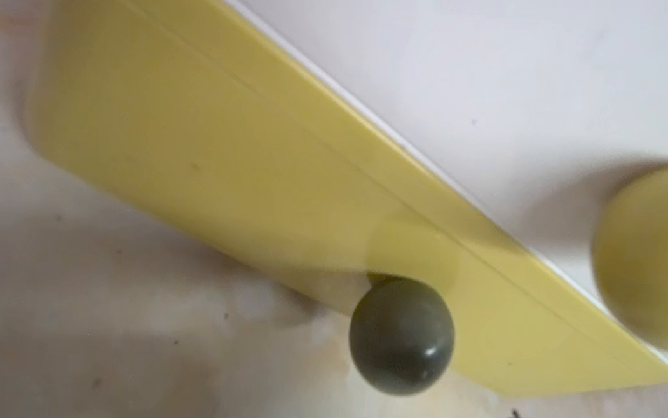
Between pixel (152, 91) and pixel (319, 228), the one that lies farther from the camera is pixel (319, 228).
Between pixel (40, 229) and pixel (481, 355), the one that lies farther from the camera is pixel (481, 355).
Between the dark knob near (402, 346) and pixel (534, 182), the one that lies farther from the camera is the dark knob near (402, 346).
Between pixel (511, 344) and pixel (473, 260), the one that lies farther from the camera is pixel (511, 344).
